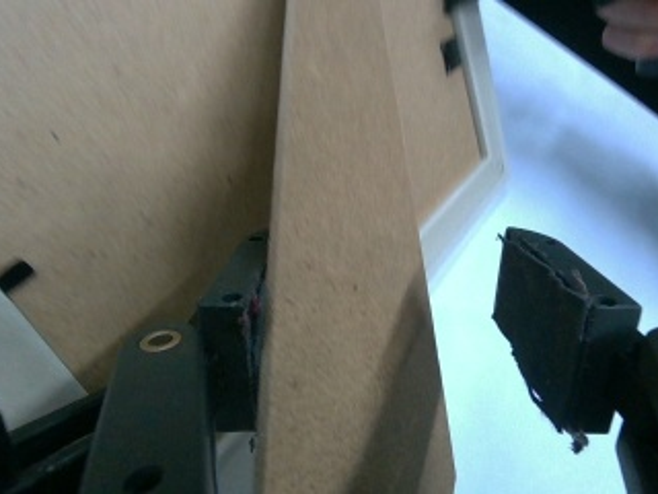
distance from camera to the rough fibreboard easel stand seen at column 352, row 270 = 3.4 in.
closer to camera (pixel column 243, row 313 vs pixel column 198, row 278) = Pixel column 243, row 313.
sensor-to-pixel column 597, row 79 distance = 16.5 in.
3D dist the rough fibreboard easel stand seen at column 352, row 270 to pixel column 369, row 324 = 0.4 in.
